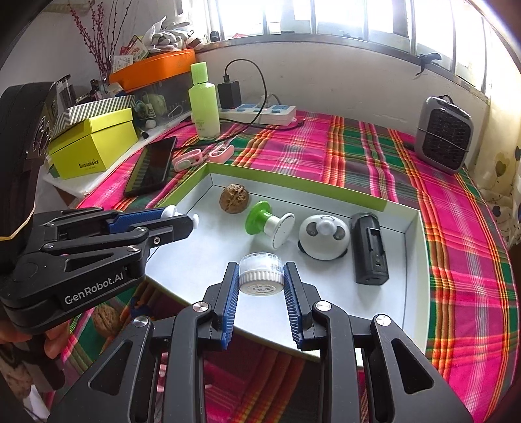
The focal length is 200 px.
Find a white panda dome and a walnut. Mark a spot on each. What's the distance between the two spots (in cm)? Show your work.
White panda dome: pixel (324, 237), depth ~ 15.9 cm
Walnut: pixel (234, 197), depth ~ 19.4 cm
Difference across the image ~ 8.5 cm
Depth difference = 19.4 - 15.9 = 3.5 cm
Distance = sqrt(difference across the image**2 + depth difference**2) = sqrt(8.5**2 + 3.5**2) = 9.2 cm
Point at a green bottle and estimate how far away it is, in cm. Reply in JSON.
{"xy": [204, 102], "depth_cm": 30.4}
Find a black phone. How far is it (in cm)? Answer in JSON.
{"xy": [151, 166], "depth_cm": 28.7}
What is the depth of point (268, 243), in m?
0.181
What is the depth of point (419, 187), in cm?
22.4
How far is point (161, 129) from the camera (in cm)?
46.4
